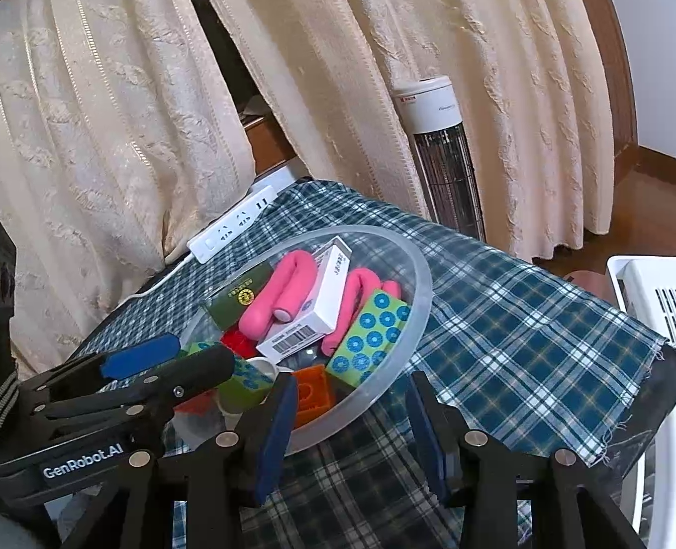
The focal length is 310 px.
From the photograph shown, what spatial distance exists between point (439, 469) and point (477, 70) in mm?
807

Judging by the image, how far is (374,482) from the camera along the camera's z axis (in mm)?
128

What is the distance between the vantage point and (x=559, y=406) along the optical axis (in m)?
0.113

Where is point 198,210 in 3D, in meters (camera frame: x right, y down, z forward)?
(-0.228, -0.107, 0.466)

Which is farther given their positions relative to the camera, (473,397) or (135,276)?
(135,276)

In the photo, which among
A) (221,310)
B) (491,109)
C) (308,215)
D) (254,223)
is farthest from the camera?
(491,109)

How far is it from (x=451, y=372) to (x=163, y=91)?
524 mm

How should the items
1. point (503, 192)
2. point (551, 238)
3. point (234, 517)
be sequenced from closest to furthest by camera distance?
point (234, 517)
point (503, 192)
point (551, 238)

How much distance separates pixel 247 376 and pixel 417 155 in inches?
20.75

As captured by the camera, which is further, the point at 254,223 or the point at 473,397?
the point at 254,223

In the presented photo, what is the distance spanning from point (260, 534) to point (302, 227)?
363 millimetres

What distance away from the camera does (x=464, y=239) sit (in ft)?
0.839

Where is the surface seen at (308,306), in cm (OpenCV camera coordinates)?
(-1.9, 2.0, 19.5)

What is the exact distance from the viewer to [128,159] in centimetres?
44.4

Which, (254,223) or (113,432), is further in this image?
(254,223)

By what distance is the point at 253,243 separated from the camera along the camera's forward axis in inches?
18.21

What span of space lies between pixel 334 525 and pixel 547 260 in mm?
1311

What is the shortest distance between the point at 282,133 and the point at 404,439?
0.609m

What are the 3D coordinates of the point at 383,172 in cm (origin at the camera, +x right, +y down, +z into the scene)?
(8.4, -19.4, 56.2)

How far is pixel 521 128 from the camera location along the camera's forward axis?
0.718 metres

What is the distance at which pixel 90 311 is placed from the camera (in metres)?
0.539

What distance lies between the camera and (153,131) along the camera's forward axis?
47.0 centimetres

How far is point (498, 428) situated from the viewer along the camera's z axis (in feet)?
0.402
